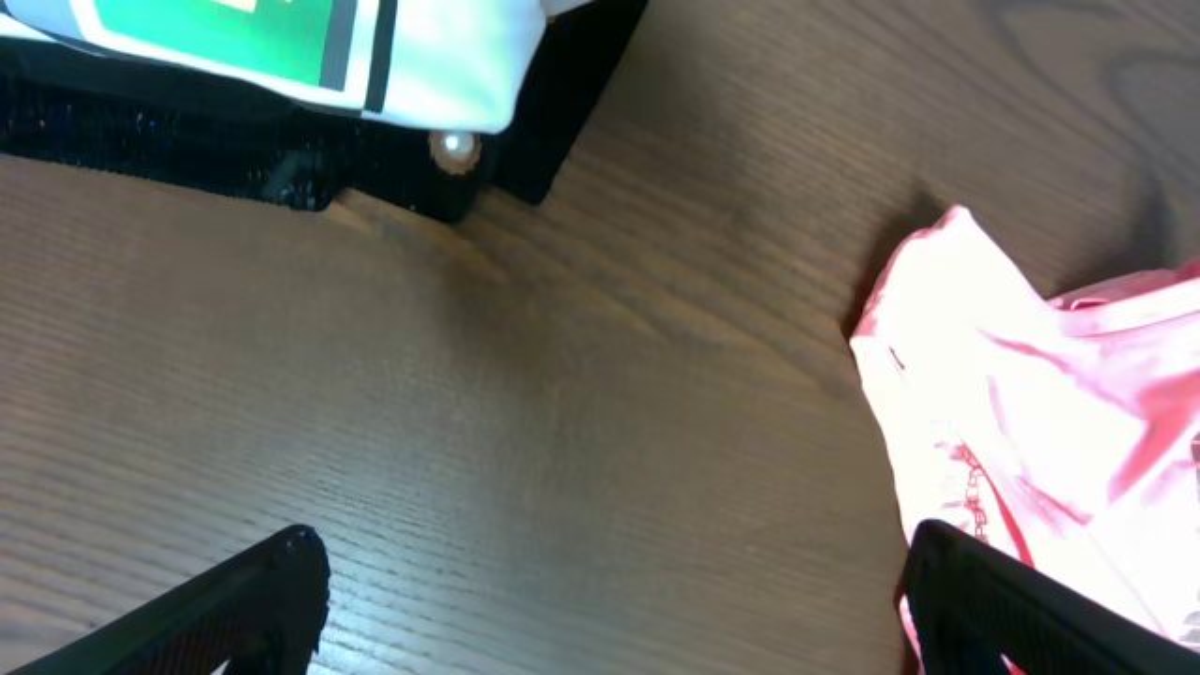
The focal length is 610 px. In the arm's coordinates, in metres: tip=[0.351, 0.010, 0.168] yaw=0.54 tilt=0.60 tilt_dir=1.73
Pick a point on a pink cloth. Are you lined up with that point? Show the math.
Pink cloth: pixel (1035, 392)
Going straight down, the gripper lands at: (501, 454)
Offset right in the image ≈ 0.278 m
Offset up in the image ≈ 0.028 m
Image right, in the arm's axes = (cos(yaw), sin(yaw)) = (cos(0.54), sin(0.54)) = (0.858, 0.514)
Image up, in the arm's axes = (-sin(yaw), cos(yaw)) = (-0.514, 0.858)
Move = offset right · image right + offset up · image up = 0.278 · (0.858, 0.514) + 0.028 · (-0.514, 0.858) = (0.224, 0.167) m
Target = tip + move = (0.351, 0.010) + (0.224, 0.167) = (0.575, 0.177) m
Length of the move = √(0.224² + 0.167²) = 0.279 m
Lined up (within 0.02 m)? 0.279 ≥ 0.02, so no
